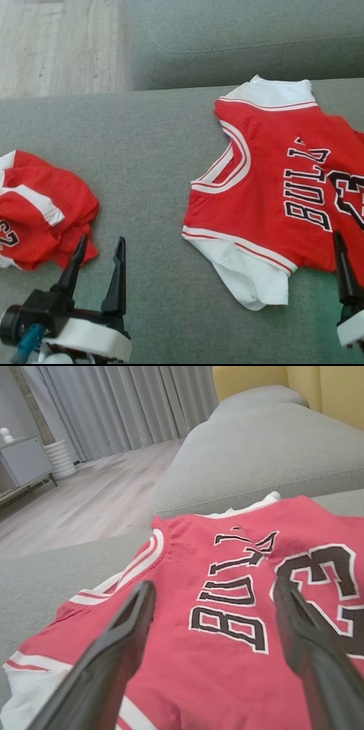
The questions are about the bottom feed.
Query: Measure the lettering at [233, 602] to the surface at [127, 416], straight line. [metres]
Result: 3.812
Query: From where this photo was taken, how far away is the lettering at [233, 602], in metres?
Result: 0.222
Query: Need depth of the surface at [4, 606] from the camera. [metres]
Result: 0.357
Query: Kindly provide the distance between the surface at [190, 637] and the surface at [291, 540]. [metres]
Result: 0.118
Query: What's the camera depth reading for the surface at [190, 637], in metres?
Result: 0.208
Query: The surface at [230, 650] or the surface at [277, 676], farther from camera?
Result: surface at [230, 650]
